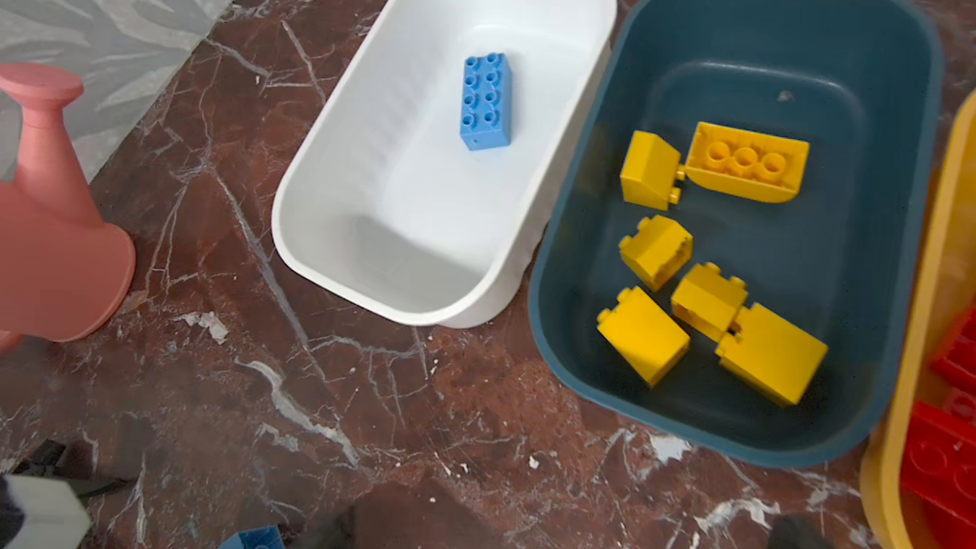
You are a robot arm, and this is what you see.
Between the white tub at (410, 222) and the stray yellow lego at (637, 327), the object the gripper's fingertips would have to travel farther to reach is the white tub.
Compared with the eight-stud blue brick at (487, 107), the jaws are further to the right in the image.
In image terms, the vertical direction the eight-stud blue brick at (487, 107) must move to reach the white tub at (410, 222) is down.
